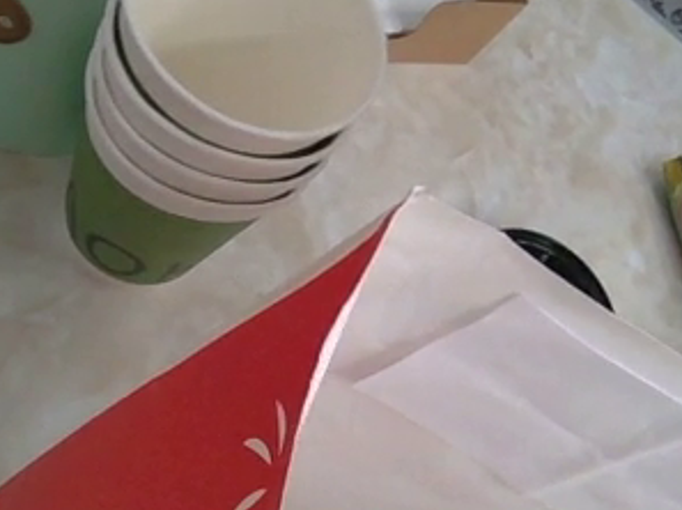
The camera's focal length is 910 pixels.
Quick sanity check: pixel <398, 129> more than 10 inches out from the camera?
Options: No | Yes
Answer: Yes
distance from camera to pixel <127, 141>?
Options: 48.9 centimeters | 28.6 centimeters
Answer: 28.6 centimeters
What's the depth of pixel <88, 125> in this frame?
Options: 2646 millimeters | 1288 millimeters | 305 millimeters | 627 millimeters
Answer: 305 millimeters
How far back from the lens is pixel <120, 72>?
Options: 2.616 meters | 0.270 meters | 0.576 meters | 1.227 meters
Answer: 0.270 meters
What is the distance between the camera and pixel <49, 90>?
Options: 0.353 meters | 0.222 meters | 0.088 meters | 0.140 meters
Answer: 0.353 meters
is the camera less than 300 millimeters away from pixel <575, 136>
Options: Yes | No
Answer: No
